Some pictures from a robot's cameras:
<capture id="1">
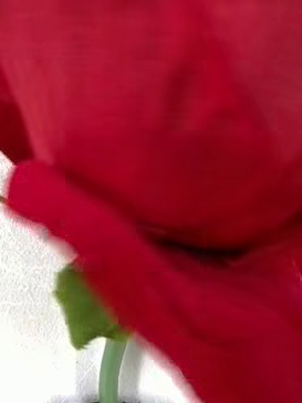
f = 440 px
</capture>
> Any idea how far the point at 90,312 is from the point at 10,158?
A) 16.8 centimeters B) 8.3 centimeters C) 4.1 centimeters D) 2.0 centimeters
C
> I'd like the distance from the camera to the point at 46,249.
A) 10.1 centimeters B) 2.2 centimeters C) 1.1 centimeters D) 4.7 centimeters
A
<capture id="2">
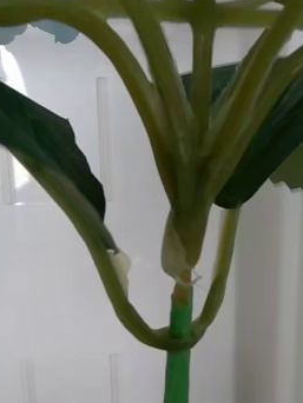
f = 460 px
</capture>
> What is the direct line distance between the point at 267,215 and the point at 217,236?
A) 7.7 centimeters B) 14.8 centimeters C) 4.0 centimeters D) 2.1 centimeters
C
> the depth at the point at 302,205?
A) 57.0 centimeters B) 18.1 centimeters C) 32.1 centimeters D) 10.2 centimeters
C
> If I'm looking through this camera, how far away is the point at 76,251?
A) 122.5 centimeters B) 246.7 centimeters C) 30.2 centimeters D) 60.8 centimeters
C
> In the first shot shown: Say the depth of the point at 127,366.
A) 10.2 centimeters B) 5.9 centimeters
A
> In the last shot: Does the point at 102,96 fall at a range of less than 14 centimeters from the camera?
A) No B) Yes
A
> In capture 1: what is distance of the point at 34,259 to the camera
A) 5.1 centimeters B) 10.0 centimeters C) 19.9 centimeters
B
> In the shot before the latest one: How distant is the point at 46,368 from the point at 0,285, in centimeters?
2.2 centimeters
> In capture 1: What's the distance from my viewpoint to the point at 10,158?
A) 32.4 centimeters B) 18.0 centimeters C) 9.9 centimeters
C
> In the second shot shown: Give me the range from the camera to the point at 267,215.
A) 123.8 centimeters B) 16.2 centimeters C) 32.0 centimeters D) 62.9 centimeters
C
